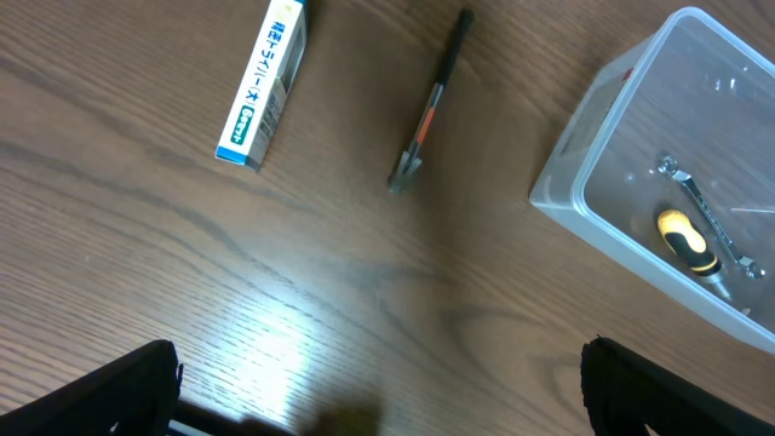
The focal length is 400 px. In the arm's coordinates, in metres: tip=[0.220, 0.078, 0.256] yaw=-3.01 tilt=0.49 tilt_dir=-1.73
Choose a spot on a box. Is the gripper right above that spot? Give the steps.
Box: pixel (281, 41)
Going straight down, the gripper lands at: (344, 258)
Offset right in the picture ≈ -0.049 m
Offset up in the picture ≈ 0.161 m
Picture right, in the arm's axes = (cos(yaw), sin(yaw)) = (cos(-3.01), sin(-3.01)) = (-0.991, -0.131)
Picture up, in the arm's axes = (-sin(yaw), cos(yaw)) = (0.131, -0.991)
Move = offset right * picture right + offset up * picture up = -0.049 * (-0.991, -0.131) + 0.161 * (0.131, -0.991) = (0.070, -0.153) m
Target = tip + move = (0.220, 0.078) + (0.070, -0.153) = (0.290, -0.075) m
Length of the move = sqrt(0.070^2 + (-0.153)^2) = 0.168 m
Lined up (within 0.02 m)? 0.168 >= 0.02, so no
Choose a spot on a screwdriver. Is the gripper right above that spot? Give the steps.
Screwdriver: pixel (684, 240)
Going straight down, the gripper lands at: (344, 258)
Offset right in the picture ≈ 0.331 m
Offset up in the picture ≈ 0.020 m
Picture right, in the arm's axes = (cos(yaw), sin(yaw)) = (cos(-3.01), sin(-3.01)) = (-0.991, -0.131)
Picture up, in the arm's axes = (-sin(yaw), cos(yaw)) = (0.131, -0.991)
Move = offset right * picture right + offset up * picture up = 0.331 * (-0.991, -0.131) + 0.020 * (0.131, -0.991) = (-0.325, -0.063) m
Target = tip + move = (0.220, 0.078) + (-0.325, -0.063) = (-0.105, 0.015) m
Length of the move = sqrt((-0.325)^2 + (-0.063)^2) = 0.331 m
Lined up (within 0.02 m)? 0.331 >= 0.02, so no
